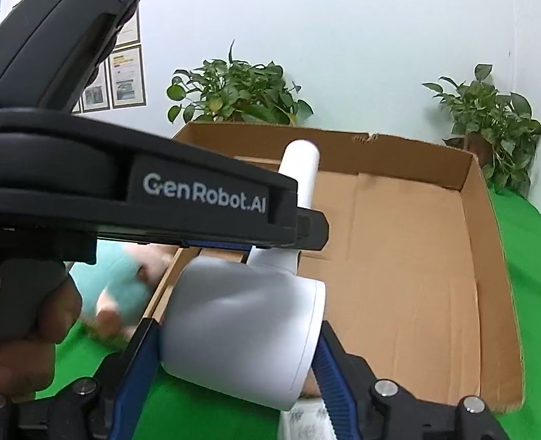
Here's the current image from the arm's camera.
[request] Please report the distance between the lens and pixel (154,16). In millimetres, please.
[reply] 1151 millimetres from the camera.
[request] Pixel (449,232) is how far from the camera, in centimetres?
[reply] The depth is 34.7 centimetres.
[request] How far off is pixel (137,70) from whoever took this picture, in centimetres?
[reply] Estimated at 127.7 centimetres.
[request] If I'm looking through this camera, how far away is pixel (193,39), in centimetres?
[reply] It's 119.5 centimetres away.
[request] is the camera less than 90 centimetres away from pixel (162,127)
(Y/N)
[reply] N.
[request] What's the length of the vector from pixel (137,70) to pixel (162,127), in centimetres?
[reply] Best guess: 31.3 centimetres.
